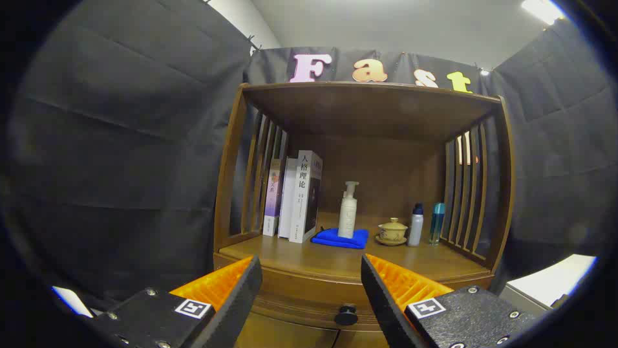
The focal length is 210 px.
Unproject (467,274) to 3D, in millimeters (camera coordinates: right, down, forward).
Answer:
(285, 212, 259)

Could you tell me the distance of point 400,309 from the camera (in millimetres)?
70

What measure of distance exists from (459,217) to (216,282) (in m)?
0.568

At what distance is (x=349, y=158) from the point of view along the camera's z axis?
674 millimetres

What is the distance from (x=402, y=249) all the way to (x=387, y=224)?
91 millimetres

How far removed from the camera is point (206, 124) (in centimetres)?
102.8

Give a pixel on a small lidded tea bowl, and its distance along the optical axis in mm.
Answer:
[392, 230], 498 mm

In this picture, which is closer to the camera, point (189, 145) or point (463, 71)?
point (189, 145)

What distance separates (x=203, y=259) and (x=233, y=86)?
1.236 m

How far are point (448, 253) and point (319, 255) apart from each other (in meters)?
0.319

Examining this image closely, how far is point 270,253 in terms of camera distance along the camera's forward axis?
41.0cm

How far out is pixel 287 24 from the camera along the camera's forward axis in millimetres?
1833

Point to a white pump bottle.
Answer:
(348, 209)

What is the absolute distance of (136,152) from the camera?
679 mm

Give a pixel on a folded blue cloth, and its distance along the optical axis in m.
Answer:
(334, 240), 0.508 m

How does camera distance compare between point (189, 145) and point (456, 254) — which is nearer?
point (456, 254)

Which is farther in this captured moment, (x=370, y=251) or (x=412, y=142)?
(x=412, y=142)

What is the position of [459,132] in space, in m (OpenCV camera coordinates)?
(0.423, -0.129, 0.474)

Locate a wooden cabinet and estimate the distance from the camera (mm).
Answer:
(366, 121), 529 mm

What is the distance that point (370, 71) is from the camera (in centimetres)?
140.6

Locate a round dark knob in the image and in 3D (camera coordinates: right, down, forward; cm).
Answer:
(346, 314), at (5.9, 25.7, 26.1)

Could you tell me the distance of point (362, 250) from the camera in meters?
0.476
